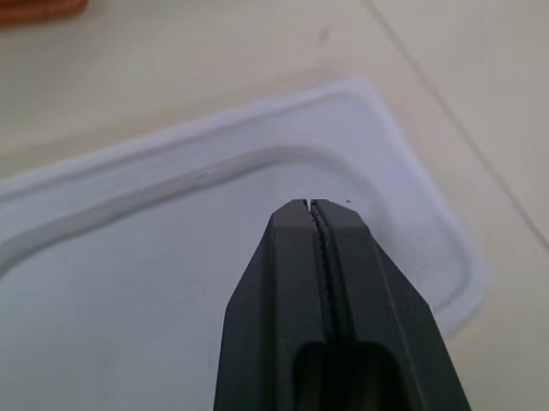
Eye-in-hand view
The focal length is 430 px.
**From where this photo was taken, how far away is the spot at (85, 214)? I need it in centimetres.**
Roughly 11.6 centimetres.

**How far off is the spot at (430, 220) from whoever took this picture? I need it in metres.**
Roughly 0.153 metres.

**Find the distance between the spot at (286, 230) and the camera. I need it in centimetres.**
Roughly 7.6 centimetres.

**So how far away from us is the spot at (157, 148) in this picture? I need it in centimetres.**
Roughly 13.0 centimetres.

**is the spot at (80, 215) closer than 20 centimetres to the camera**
Yes.

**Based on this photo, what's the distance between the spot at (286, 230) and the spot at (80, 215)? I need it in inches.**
Roughly 2.7 inches.

